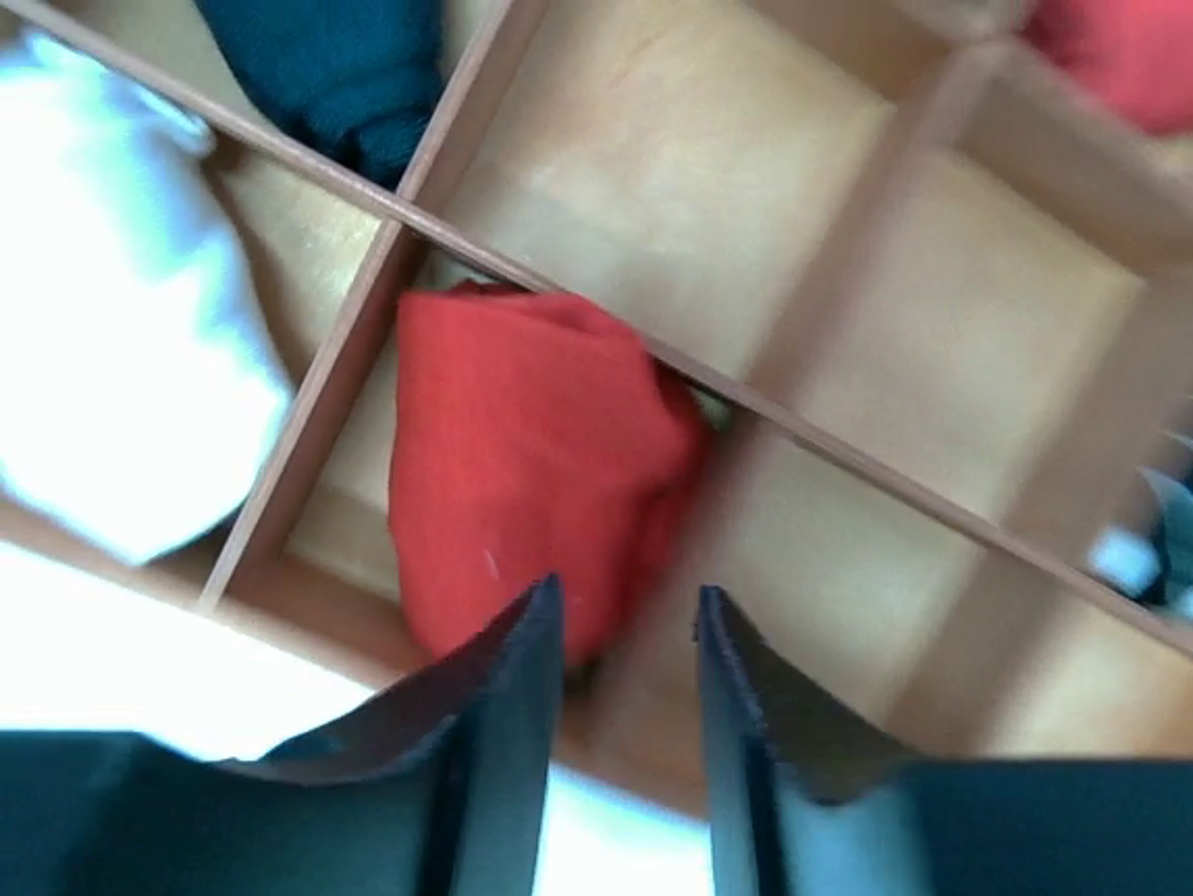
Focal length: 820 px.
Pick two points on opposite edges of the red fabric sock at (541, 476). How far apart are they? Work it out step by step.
True size ≈ 6.4 cm
Endpoints: (391, 463), (692, 491)
Size in pixels = √((692 − 391)² + (491 − 463)²) = 302 px
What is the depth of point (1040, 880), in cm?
3.0
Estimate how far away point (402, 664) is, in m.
0.170
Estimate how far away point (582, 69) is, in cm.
18.9
